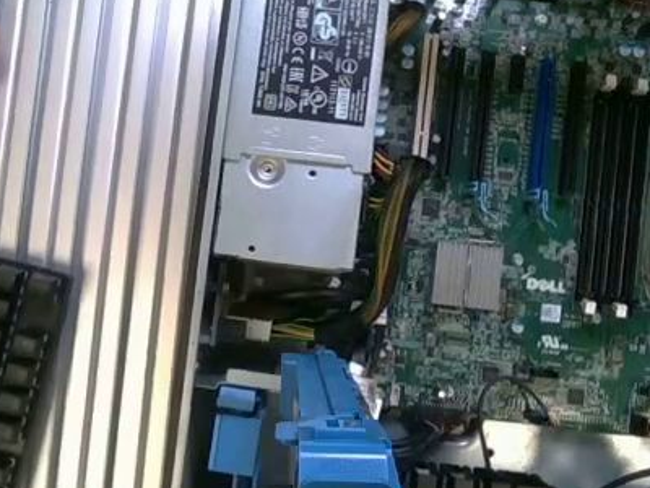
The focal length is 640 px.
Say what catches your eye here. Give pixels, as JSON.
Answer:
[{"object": "blue carrier", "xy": [340, 472]}]

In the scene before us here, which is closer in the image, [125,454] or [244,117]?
[244,117]

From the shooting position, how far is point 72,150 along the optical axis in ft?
1.45

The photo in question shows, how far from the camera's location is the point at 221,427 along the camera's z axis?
0.922ft

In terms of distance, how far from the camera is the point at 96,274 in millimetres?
438

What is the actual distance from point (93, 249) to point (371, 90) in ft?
0.82

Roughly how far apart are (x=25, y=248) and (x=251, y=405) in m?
0.25

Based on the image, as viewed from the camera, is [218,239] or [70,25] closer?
[218,239]

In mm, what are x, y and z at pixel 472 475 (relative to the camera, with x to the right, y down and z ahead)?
(81, 128, 353)

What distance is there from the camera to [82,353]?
435mm

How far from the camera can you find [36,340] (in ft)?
1.31

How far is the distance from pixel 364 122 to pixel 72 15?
0.28 m

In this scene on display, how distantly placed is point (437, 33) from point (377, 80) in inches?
6.59

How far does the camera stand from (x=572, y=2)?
0.44 m

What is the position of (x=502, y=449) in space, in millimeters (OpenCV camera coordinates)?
(119, 138, 431)

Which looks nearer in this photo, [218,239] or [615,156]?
[218,239]

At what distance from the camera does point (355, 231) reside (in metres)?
0.28

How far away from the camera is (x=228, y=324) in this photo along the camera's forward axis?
30.2 centimetres
